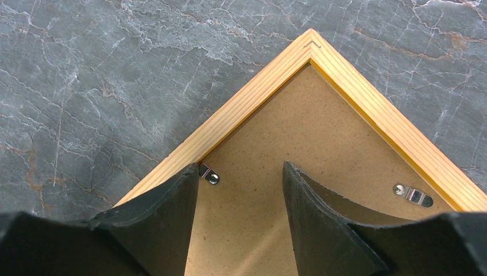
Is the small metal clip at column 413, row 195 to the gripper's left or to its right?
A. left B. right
B
